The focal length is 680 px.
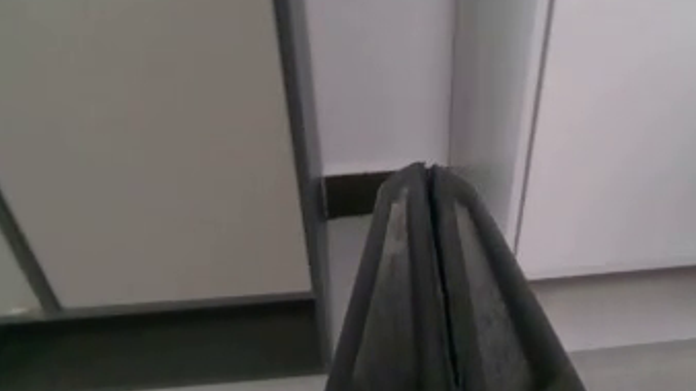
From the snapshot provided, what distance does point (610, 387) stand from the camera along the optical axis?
0.657m

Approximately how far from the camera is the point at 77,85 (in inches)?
18.33

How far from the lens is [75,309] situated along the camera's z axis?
0.594 meters

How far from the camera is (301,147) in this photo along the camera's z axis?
50.6 centimetres

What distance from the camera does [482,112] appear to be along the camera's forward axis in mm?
622

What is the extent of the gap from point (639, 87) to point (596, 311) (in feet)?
0.926

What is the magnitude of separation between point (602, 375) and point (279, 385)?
0.328 meters

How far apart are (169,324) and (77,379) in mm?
102

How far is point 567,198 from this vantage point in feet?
1.806

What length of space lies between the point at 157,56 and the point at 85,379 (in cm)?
37.0

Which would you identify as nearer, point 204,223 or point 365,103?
point 204,223

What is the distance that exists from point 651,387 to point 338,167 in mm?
429

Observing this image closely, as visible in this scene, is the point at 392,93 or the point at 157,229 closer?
the point at 157,229

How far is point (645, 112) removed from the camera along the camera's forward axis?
0.503 metres

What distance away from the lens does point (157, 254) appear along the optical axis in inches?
22.05

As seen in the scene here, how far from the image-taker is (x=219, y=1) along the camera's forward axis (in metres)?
0.434

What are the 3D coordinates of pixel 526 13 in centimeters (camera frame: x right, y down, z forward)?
(12.5, -12.7, 47.0)

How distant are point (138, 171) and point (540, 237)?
333mm

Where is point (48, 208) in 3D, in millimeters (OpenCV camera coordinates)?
(-231, 11, 527)

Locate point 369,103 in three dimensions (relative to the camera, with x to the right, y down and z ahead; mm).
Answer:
(26, -106, 784)
